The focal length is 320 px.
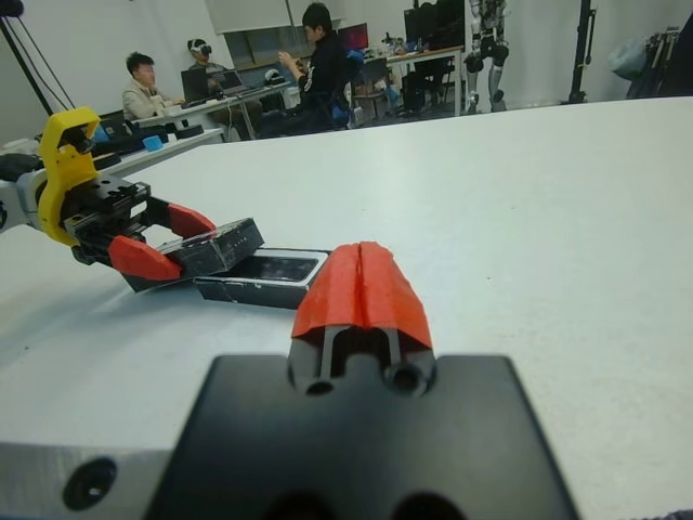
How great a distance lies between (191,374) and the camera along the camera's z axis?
0.198m

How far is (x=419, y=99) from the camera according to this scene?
119.47 inches

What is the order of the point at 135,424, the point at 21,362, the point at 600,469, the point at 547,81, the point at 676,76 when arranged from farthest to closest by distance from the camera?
1. the point at 547,81
2. the point at 676,76
3. the point at 21,362
4. the point at 135,424
5. the point at 600,469

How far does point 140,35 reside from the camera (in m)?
2.525

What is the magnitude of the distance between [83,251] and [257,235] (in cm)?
13.8

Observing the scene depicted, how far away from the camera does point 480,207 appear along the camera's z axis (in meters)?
0.303

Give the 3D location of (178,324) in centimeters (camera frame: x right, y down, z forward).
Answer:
(-13.4, 3.3, 24.2)

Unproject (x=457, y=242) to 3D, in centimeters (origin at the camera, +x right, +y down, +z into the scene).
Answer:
(8.2, -3.1, 26.5)

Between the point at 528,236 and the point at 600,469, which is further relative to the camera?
the point at 528,236

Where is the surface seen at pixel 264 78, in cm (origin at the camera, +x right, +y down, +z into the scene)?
(-78.3, -171.2, 273.3)

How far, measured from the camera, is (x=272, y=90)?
2.406 metres

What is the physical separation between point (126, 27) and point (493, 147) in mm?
3336

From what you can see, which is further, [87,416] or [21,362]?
[21,362]

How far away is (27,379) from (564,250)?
1.278 feet

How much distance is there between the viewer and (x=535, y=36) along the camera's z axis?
94.88 inches

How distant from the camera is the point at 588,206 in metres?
0.269

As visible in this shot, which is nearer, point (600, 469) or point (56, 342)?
point (600, 469)

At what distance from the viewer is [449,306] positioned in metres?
0.207

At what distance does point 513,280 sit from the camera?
21.5cm

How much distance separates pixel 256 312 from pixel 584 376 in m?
0.202

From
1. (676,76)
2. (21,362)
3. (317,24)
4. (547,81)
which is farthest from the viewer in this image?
(547,81)

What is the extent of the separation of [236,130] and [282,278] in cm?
291.0

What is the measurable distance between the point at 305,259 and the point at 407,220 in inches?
4.58
